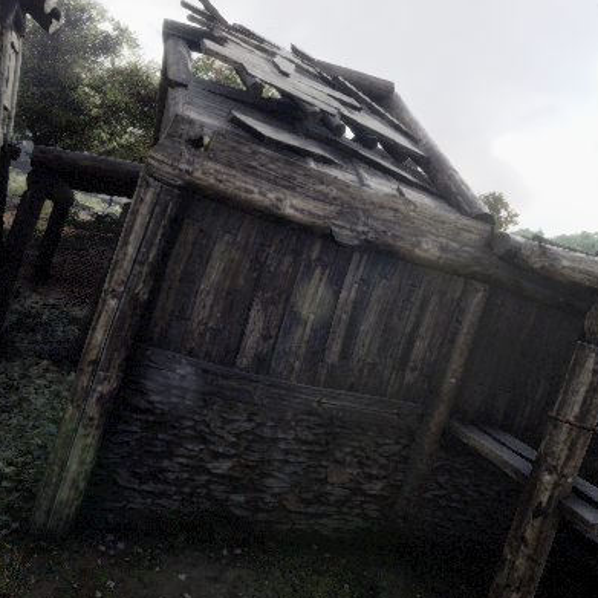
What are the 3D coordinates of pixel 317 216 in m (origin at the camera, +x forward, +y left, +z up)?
(6.67, -0.21, 1.08)

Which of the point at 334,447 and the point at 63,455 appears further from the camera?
the point at 334,447

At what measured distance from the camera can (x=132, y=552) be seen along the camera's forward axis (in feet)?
19.2

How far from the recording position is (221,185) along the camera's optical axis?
6214 mm

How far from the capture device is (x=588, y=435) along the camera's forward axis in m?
5.70

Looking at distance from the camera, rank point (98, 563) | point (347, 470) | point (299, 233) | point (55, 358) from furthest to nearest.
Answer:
point (55, 358), point (347, 470), point (299, 233), point (98, 563)

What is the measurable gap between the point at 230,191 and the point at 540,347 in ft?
18.3

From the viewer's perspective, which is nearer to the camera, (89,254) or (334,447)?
(334,447)

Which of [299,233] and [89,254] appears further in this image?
[89,254]

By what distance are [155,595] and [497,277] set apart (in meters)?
6.43

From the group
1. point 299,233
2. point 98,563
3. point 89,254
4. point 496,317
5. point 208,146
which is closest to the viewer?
point 98,563

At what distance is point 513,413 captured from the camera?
8.20 m

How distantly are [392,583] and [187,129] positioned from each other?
22.5 feet

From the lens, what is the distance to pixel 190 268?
628 centimetres

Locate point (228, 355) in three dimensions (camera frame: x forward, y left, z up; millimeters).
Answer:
(6499, 966, -770)

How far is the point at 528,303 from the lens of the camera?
811 centimetres

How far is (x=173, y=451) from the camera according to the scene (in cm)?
634

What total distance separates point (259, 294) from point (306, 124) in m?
2.87

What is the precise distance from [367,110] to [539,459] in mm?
7011

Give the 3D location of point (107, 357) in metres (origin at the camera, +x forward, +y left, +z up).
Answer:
(5.68, 2.32, -0.70)

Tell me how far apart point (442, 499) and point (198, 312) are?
5007 millimetres

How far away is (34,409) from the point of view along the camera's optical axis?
818 centimetres

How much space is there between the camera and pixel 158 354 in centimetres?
614
